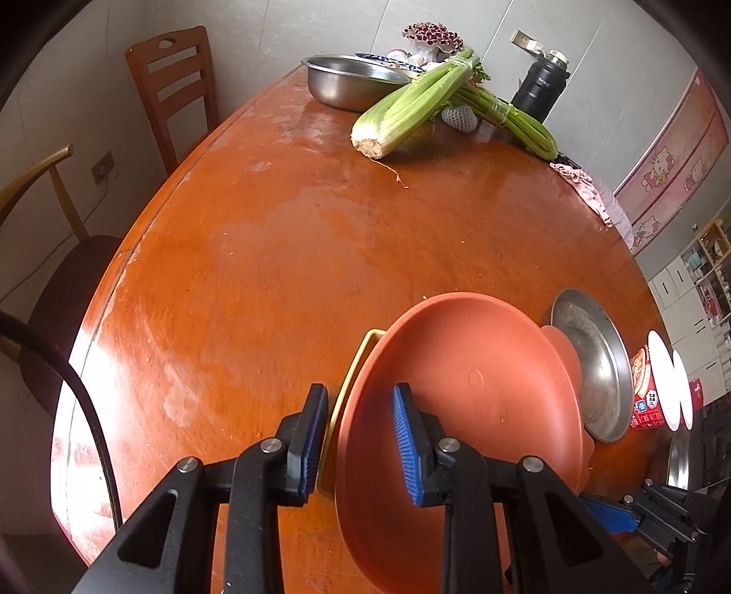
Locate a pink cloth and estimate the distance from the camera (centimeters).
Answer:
[584,187], 43.3 centimeters

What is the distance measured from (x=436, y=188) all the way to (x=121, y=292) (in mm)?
280

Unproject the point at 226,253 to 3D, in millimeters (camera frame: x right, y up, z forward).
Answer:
(-85, 41, 158)

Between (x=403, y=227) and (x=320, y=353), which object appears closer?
(x=320, y=353)

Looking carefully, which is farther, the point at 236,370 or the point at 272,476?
the point at 236,370

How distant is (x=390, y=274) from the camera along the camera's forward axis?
0.18 m

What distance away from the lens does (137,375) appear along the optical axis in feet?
0.36

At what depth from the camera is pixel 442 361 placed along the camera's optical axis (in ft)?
0.45

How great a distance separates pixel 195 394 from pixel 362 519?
9.5 cm

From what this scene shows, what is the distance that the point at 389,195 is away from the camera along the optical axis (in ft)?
0.73

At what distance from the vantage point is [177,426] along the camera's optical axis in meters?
0.10

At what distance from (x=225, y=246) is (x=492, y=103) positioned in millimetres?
503

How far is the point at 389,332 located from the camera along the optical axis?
11.7cm

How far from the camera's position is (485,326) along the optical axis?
138mm

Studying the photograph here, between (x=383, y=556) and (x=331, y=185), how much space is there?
0.25m

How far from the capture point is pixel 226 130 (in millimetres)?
234

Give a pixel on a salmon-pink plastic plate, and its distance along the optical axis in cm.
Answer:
(462,402), 13.3 cm

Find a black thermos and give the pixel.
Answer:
[539, 89]

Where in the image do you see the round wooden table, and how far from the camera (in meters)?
(256, 255), 0.162 meters

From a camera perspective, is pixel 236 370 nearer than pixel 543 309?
Yes

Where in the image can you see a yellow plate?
(354,370)

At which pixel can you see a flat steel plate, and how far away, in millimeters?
(594, 365), 189 millimeters

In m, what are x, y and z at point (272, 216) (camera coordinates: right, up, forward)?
(-0.063, 0.072, 0.181)
